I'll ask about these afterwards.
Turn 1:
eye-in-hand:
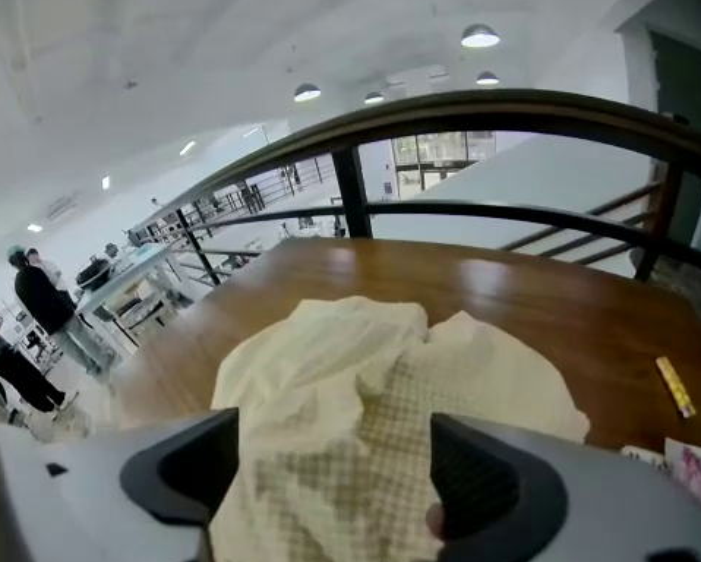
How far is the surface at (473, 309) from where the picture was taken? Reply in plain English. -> In this image, the depth of the surface at (473, 309) is roughly 11.0 inches.
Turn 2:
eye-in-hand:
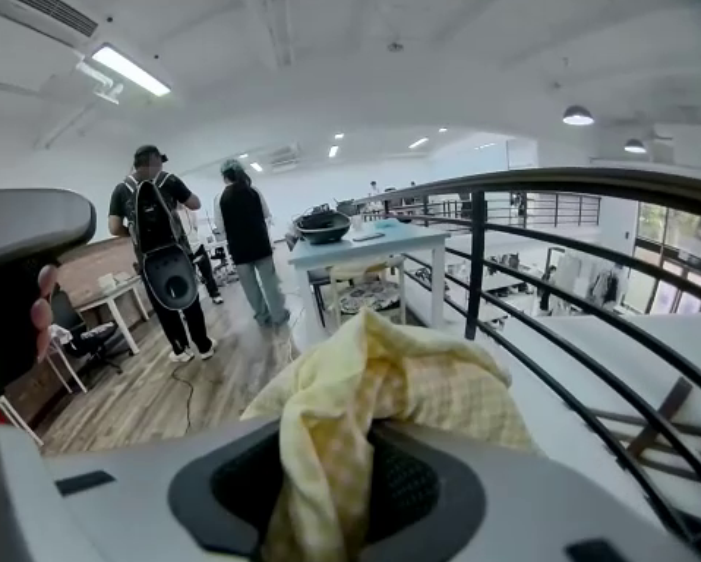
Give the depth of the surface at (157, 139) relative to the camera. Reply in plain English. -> In camera coordinates, the surface at (157, 139) has a depth of 100.4 inches.
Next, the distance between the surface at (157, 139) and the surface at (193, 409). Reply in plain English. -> The distance from the surface at (157, 139) to the surface at (193, 409) is 160.6 inches.
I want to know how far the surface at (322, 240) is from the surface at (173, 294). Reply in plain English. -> Measured point to point, the surface at (322, 240) and the surface at (173, 294) are 44.2 inches apart.
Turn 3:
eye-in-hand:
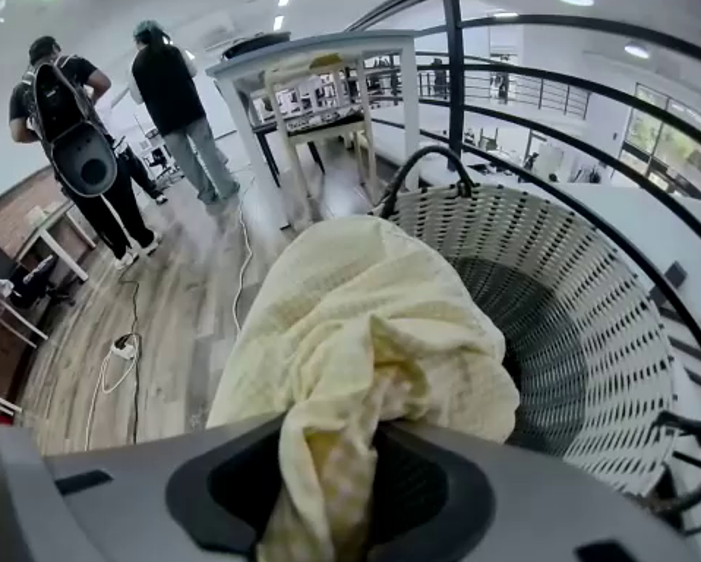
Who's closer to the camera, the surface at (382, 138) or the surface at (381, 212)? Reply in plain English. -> The surface at (382, 138) and the surface at (381, 212) differ in depth, and the closer of them is the surface at (381, 212).
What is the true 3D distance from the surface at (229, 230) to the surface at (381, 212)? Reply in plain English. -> The distance from the surface at (229, 230) to the surface at (381, 212) is 48.2 inches.
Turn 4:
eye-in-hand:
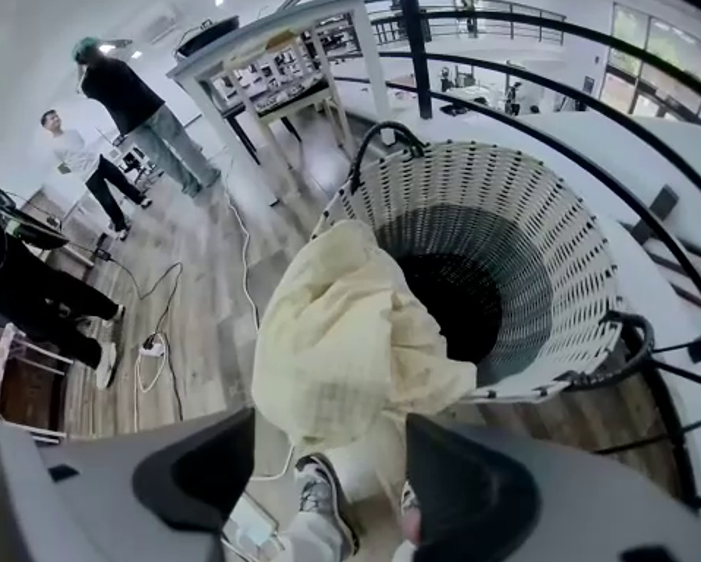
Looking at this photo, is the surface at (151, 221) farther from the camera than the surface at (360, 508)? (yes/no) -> Yes.
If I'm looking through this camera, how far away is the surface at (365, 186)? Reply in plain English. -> The picture puts the surface at (365, 186) at a depth of 12.5 inches.
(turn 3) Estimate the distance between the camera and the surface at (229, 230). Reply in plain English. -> Along the camera's viewing axis, the surface at (229, 230) is 46.7 inches out.
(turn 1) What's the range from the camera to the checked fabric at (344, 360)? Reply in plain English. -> The distance between the lens and the checked fabric at (344, 360) is 7.6 inches.
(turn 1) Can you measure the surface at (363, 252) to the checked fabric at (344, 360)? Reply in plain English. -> A straight line from the surface at (363, 252) to the checked fabric at (344, 360) would be 12.8 inches long.
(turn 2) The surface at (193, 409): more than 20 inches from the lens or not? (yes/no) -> Yes.
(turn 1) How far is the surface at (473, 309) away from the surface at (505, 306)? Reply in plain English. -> The surface at (473, 309) and the surface at (505, 306) are 1.8 inches apart.
